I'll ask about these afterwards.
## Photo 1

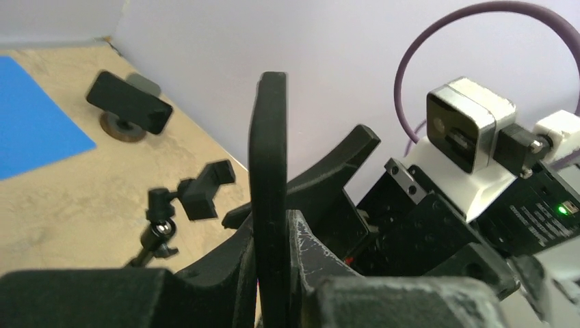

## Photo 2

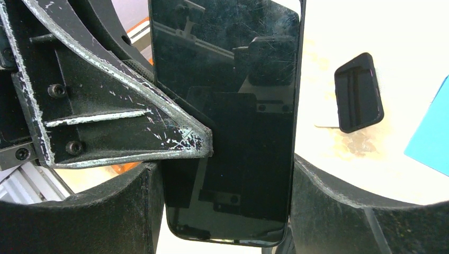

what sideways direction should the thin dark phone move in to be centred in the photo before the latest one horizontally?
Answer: right
